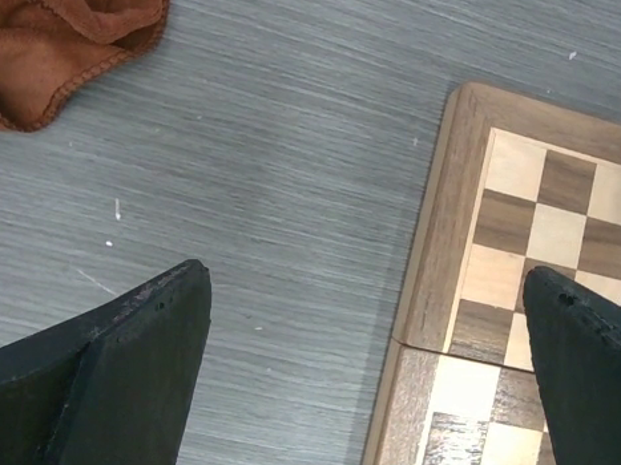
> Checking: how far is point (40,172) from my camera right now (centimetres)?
30 cm.
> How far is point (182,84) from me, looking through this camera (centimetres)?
31 cm.
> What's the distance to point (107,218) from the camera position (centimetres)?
30 cm.
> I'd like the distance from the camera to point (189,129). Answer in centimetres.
31 cm.
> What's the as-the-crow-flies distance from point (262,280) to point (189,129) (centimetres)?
9 cm.
